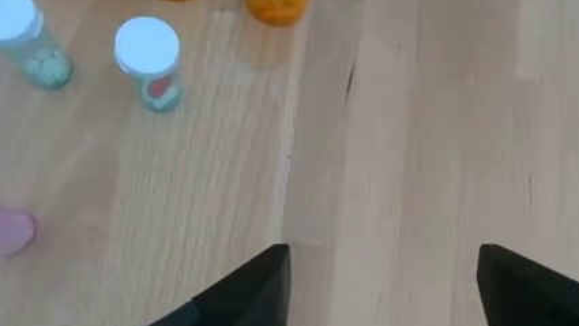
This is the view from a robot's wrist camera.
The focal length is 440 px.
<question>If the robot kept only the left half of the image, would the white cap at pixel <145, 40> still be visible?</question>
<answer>Yes</answer>
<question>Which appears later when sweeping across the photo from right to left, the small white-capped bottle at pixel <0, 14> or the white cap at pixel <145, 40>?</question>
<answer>The small white-capped bottle</answer>
